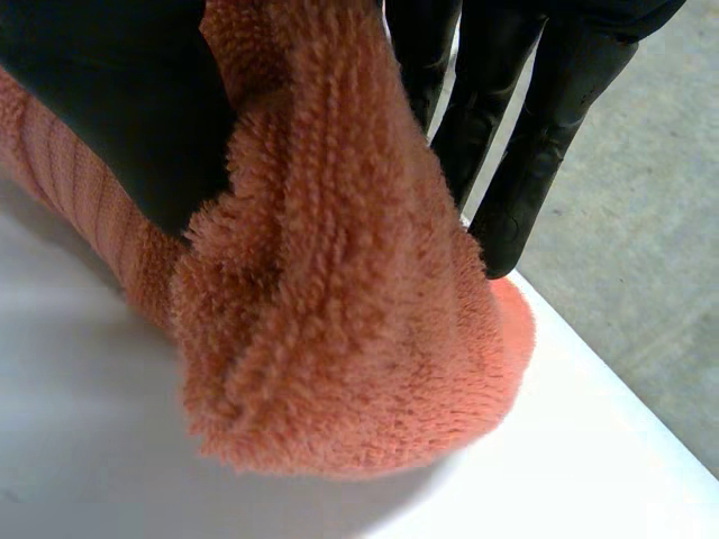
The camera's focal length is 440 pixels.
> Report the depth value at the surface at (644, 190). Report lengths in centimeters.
The surface at (644, 190) sits about 56.7 centimetres away.
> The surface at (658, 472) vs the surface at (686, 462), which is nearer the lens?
The surface at (658, 472), I think.
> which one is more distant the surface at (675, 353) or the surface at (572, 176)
The surface at (572, 176) is farther.
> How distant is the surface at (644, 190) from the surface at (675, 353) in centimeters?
roughly 20.7 centimetres
